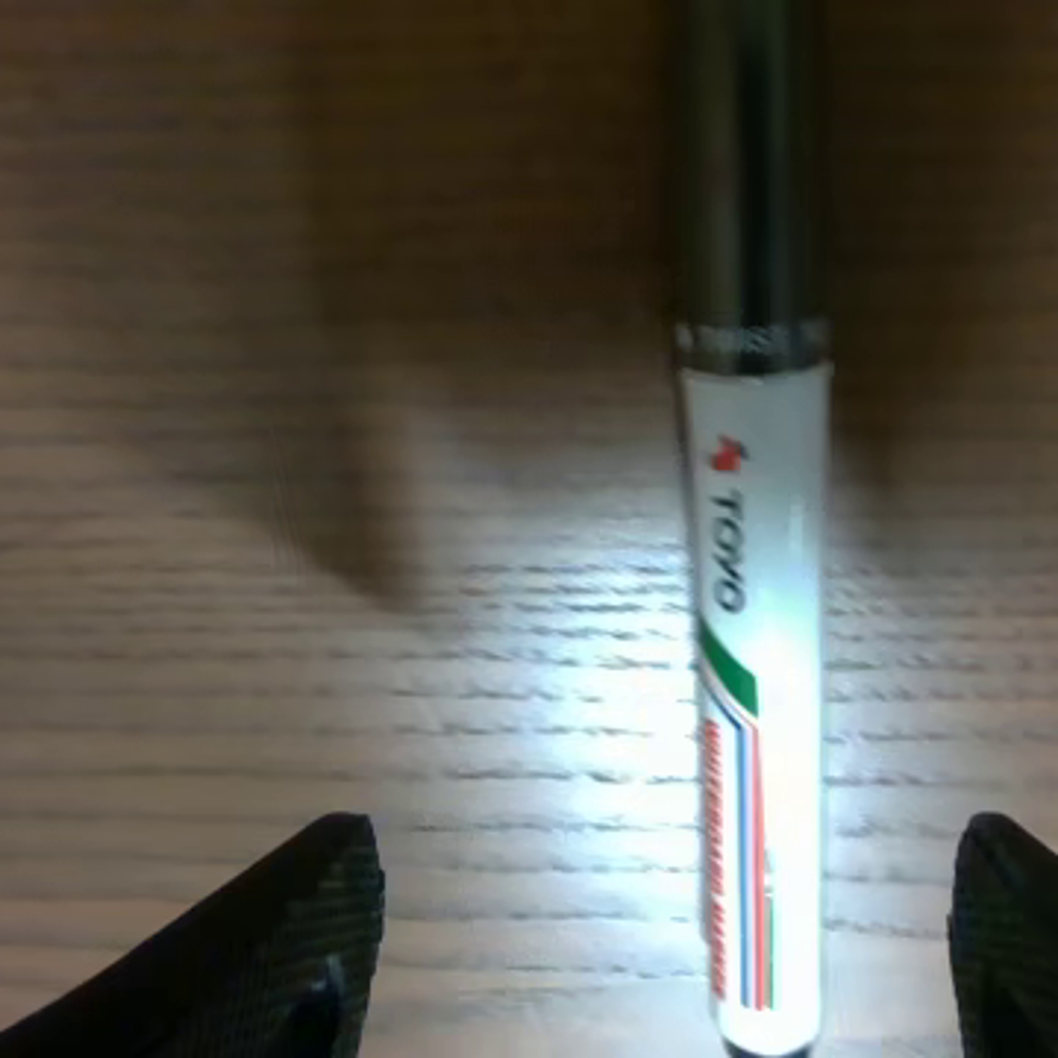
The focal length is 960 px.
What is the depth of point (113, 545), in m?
0.112
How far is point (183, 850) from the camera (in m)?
0.131
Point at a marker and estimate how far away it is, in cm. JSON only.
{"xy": [747, 333], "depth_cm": 9.4}
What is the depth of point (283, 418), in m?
0.107
